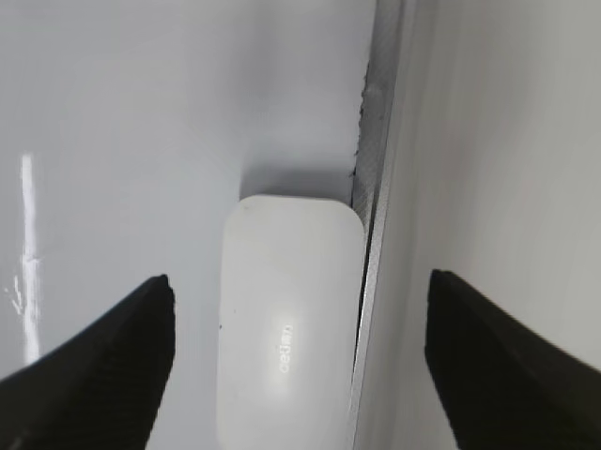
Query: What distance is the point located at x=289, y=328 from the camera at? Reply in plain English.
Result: Estimated at 9.6 in.
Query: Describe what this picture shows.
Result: A white rounded rectangular object with small lettering lies on a pale grey surface against a thin raised strip, with two blurry dark gripper fingers at the lower left and right.
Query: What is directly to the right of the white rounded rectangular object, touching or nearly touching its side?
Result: A thin grey raised strip
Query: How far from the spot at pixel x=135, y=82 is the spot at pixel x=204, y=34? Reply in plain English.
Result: ~1.6 in
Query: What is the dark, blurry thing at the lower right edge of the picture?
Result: A gripper finger
